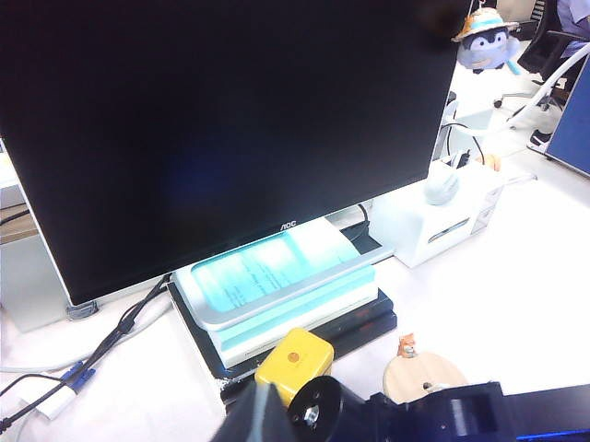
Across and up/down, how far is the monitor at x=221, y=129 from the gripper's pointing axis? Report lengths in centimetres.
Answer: 7.7 centimetres left; 4.4 centimetres down
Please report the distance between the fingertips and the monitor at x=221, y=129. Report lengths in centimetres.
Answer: 36.4 centimetres
